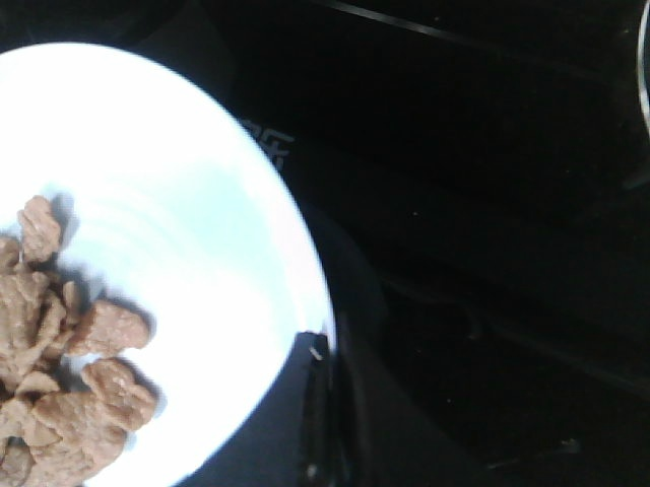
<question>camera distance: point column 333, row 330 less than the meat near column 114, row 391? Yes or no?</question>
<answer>yes</answer>
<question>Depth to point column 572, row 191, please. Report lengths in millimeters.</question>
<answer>approximately 175 millimeters</answer>
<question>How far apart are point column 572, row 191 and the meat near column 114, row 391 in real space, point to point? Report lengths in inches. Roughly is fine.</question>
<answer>approximately 6 inches</answer>
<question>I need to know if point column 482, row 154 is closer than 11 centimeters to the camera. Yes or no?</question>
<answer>no</answer>
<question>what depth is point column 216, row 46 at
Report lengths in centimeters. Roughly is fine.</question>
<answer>approximately 22 centimeters</answer>
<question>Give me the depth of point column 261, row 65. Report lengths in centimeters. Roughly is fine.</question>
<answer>approximately 21 centimeters</answer>
